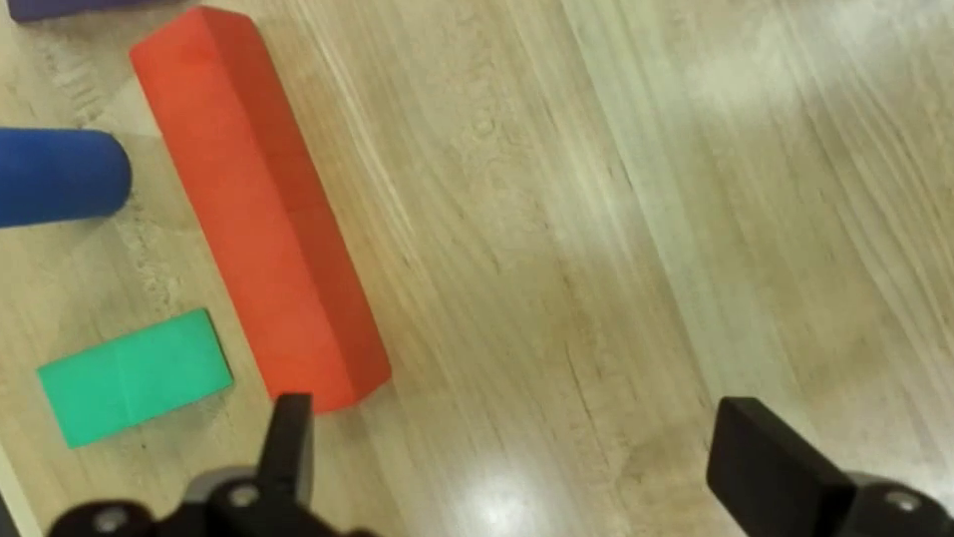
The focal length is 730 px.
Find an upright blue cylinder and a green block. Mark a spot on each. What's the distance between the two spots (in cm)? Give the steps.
Upright blue cylinder: pixel (20, 178), depth ≈ 26.8 cm
Green block: pixel (136, 377), depth ≈ 31.4 cm
Gap in the image plane ≈ 8.0 cm
Depth gap = 31.4 - 26.8 = 4.6 cm
Straight-line distance = sqrt(gap in the image plane^2 + depth gap^2) = sqrt(8.0^2 + 4.6^2) = 9.2 cm
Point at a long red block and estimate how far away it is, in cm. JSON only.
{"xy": [259, 209], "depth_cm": 26.1}
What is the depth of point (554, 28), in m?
0.246
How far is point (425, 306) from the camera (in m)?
0.288
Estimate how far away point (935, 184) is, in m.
0.220
